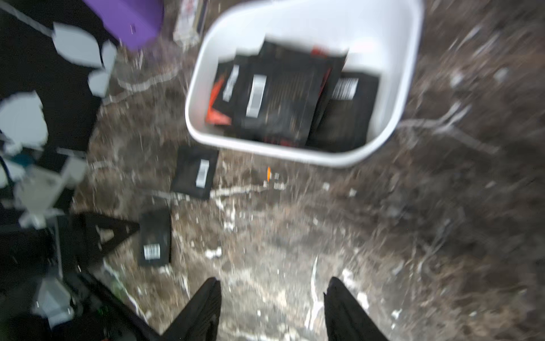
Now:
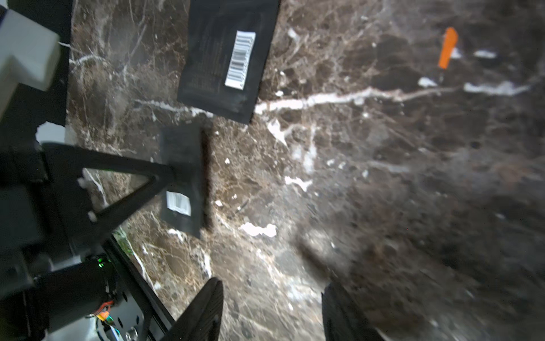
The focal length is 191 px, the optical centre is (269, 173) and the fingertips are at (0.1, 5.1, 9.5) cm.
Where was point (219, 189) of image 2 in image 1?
[193, 236]
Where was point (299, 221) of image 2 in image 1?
[230, 243]
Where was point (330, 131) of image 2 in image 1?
[239, 202]
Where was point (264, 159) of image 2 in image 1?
[215, 218]
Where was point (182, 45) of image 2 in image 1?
[173, 164]
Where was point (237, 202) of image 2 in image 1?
[202, 241]
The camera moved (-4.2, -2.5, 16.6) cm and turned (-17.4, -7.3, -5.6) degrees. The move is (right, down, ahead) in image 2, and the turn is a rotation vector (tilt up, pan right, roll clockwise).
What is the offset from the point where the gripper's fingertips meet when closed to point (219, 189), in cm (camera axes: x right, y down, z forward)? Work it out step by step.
In image 1: (193, 236)
Lens distortion: small, but non-square pixels can throw off triangulation
Depth ≈ 15.7 cm
Right of the camera = (x - centre x) * depth / focal length = (219 - 269) * 15.7 / 191 = -4.1 cm
Down from the camera = (y - centre y) * depth / focal length = (189 - 173) * 15.7 / 191 = 1.3 cm
From the fingertips = (right, down, depth) - fingertips = (-4.1, 1.3, 15.7) - (0.1, 5.1, 9.5) = (-4.2, -3.8, 6.2) cm
Is that point where the fingertips would close? no
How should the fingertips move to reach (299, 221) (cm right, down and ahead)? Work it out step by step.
In image 1: (230, 243)
Lens distortion: small
Without the rotation = (230, 243) rotated by (17.4, 7.3, 5.6) degrees = (253, 179)
Disparity in x = 253 - 299 = -46 px
Pixels from centre = 253 - 269 = -16 px
Depth = (focal length * move right - pixels from centre * move ahead) / disparity = (191 * (-4.2) - (-16) * 16.6) / (-46) = (-802.2 - (-265.6)) / (-46) = -536.6 / (-46) = 11.7 cm
Right of the camera ≈ 1.8 cm
Down from the camera ≈ 2.7 cm
From the fingertips = (right, down, depth) - fingertips = (1.8, 2.7, 11.7) - (0.1, 5.1, 9.5) = (1.7, -2.4, 2.2) cm
Is that point where the fingertips would close? no
